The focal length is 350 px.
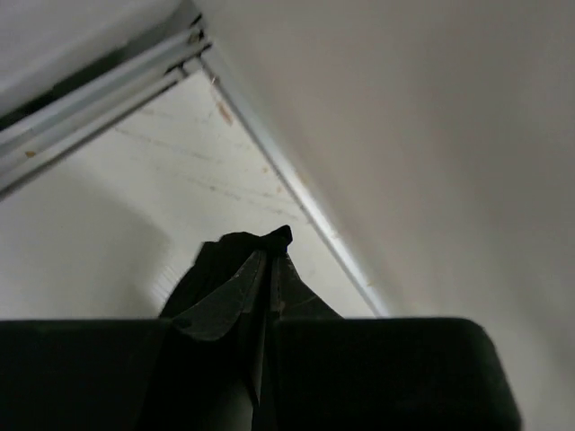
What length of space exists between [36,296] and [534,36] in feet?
1.472

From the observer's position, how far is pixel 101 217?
0.357m

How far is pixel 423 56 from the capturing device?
10.96 inches

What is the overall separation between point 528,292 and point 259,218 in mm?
317

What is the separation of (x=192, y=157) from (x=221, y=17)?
16.5cm

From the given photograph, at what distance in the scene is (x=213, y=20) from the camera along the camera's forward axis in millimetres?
412

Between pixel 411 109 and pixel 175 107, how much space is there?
0.257 meters

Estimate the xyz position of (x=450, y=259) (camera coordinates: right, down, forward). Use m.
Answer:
(0.192, 0.046, 0.419)

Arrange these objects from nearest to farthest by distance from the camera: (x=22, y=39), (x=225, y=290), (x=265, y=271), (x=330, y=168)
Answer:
(x=225, y=290) < (x=265, y=271) < (x=22, y=39) < (x=330, y=168)

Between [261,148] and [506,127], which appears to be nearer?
[506,127]

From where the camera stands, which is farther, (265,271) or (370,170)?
(370,170)

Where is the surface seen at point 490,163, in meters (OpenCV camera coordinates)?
(0.174, -0.049, 0.303)

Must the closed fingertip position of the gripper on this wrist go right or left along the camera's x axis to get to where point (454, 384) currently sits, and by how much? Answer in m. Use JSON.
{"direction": "right", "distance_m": 0.020}

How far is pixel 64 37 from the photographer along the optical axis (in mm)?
354

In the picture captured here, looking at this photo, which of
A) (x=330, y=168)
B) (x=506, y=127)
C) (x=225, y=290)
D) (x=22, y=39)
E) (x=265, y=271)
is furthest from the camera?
(x=330, y=168)

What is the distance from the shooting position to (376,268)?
0.550m

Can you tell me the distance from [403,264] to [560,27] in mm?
333

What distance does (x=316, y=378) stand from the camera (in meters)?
0.030

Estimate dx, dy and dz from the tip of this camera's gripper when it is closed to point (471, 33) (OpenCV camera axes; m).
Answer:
(0.134, -0.148, 0.096)

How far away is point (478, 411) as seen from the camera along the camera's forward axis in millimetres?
29

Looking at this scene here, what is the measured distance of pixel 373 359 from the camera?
3.1 centimetres

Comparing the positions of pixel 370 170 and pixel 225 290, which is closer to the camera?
pixel 225 290

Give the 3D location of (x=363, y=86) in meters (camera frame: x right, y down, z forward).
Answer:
(0.071, -0.129, 0.336)

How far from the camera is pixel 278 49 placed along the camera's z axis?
377 mm

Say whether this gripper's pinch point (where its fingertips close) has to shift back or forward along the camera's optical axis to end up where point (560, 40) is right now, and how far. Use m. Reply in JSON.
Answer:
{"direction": "forward", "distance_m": 0.067}

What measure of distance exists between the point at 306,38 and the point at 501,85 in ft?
0.598

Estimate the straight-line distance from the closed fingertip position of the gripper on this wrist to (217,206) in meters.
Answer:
0.290
